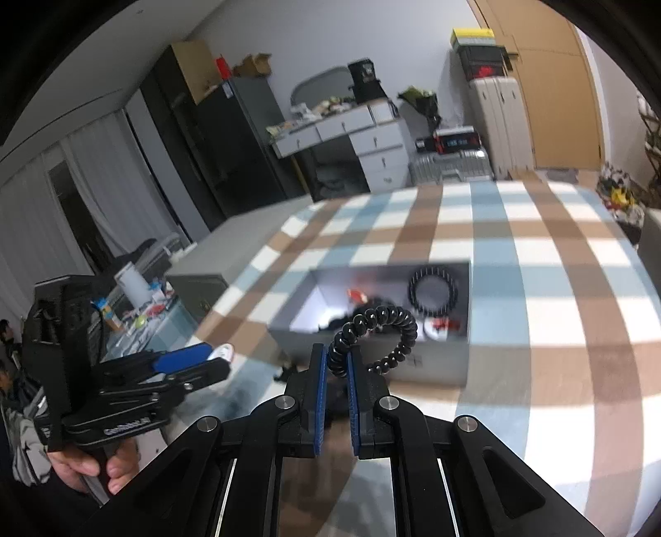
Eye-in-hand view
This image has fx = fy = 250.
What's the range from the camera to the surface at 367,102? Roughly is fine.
approximately 52 inches
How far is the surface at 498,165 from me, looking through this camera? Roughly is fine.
approximately 47 inches
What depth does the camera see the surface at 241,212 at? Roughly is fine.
approximately 92 inches
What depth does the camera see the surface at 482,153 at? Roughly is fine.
approximately 42 inches
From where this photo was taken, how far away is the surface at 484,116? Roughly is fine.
approximately 41 inches
